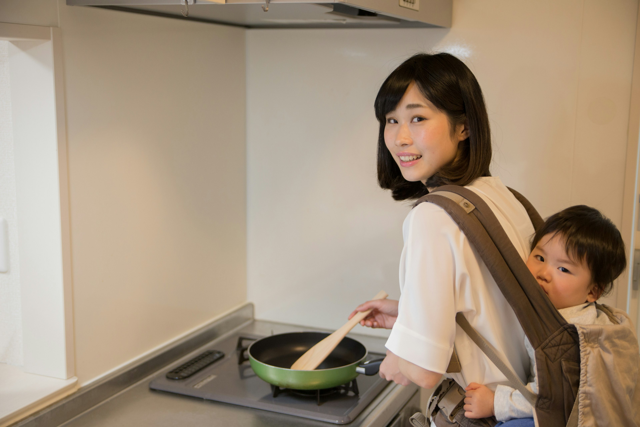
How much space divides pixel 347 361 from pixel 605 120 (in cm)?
81

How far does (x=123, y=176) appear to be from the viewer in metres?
1.17

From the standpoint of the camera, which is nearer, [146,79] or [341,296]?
[146,79]

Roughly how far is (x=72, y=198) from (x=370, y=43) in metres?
0.83

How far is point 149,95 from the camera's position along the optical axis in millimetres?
1237

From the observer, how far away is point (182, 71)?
133cm

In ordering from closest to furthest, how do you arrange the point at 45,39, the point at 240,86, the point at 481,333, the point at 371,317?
1. the point at 481,333
2. the point at 45,39
3. the point at 371,317
4. the point at 240,86

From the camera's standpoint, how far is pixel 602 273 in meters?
0.81

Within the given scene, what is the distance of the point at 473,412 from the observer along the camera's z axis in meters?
0.81

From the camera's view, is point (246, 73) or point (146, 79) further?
point (246, 73)

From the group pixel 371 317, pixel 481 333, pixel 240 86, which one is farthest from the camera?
pixel 240 86

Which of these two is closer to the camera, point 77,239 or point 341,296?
point 77,239

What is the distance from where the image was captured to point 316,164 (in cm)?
157

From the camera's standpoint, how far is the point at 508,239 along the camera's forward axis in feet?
2.45

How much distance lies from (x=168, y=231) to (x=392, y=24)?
0.73m

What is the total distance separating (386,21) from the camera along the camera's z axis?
132 cm

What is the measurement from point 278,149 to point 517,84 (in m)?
0.65

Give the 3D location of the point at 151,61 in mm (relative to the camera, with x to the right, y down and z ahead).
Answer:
(-367, -331, 1232)

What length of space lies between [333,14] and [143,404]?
0.89 meters

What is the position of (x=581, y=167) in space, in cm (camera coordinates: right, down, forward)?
(61, -11, 133)

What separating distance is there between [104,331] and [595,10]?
127 cm

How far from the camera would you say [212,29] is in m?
1.43

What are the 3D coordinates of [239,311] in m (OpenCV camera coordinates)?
(-0.23, 0.28, 1.62)
